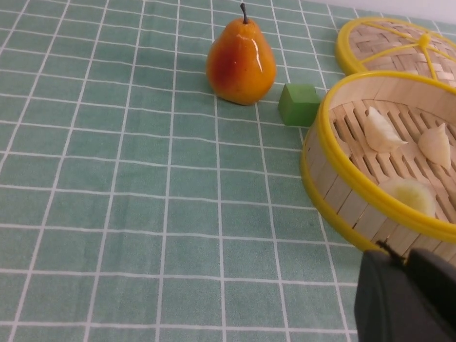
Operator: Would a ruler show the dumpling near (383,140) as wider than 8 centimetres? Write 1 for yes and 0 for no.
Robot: 0
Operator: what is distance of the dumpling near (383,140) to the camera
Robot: 43.6 centimetres
